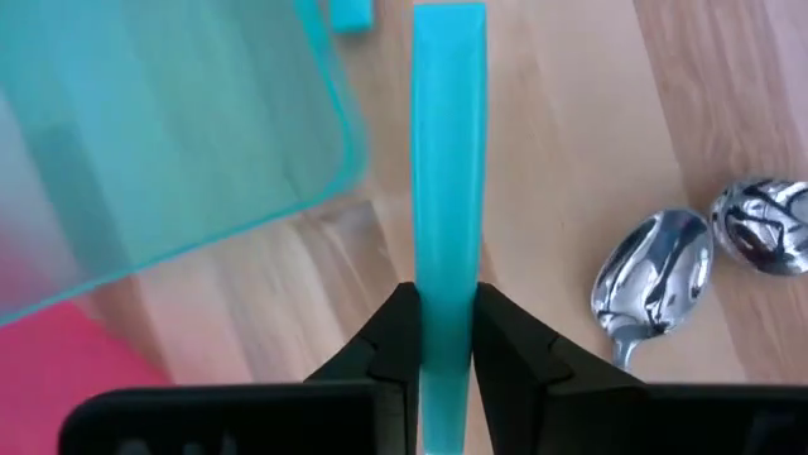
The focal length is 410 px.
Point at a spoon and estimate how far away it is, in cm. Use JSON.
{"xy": [654, 272], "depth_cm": 16.0}
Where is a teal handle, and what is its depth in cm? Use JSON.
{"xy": [450, 24], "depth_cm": 9.2}
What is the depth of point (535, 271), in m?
0.184
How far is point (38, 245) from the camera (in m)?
0.211
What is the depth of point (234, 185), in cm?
19.6
